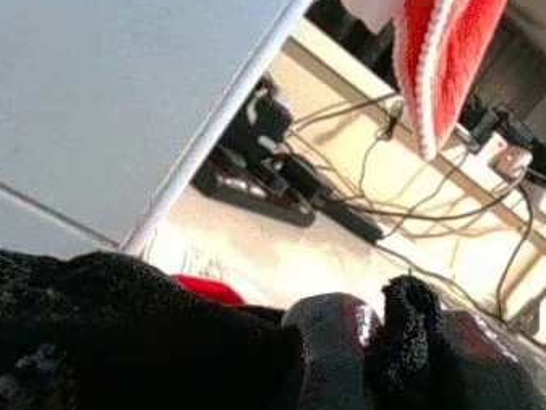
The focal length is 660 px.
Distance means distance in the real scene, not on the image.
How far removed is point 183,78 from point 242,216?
0.423 metres

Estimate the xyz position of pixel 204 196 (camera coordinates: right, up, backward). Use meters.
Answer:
(-0.067, 0.006, -0.685)

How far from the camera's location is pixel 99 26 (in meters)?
0.284

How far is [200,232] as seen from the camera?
0.594 metres

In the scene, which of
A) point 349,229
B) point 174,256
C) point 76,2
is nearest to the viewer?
point 76,2

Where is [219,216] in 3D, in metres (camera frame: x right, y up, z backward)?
(-0.052, -0.013, -0.671)

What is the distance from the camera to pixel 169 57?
0.297 meters

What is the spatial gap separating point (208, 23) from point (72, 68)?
60 millimetres

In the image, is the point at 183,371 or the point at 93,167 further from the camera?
the point at 93,167

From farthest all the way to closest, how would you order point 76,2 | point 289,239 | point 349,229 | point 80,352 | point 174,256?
point 349,229
point 289,239
point 174,256
point 76,2
point 80,352

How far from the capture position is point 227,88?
0.989ft

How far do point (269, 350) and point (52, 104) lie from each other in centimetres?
22.7

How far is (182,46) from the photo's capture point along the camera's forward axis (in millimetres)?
297

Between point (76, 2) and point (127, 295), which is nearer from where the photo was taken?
point (127, 295)

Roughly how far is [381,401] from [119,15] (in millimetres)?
248

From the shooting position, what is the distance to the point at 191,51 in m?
0.298

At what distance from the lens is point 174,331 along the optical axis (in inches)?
3.73

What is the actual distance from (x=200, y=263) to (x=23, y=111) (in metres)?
0.187

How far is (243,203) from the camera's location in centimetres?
74.4

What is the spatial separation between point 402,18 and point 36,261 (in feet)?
1.222

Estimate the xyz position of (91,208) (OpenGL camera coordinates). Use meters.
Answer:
(-0.083, -0.002, -0.315)

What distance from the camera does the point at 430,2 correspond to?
40.3 centimetres

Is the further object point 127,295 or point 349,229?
point 349,229
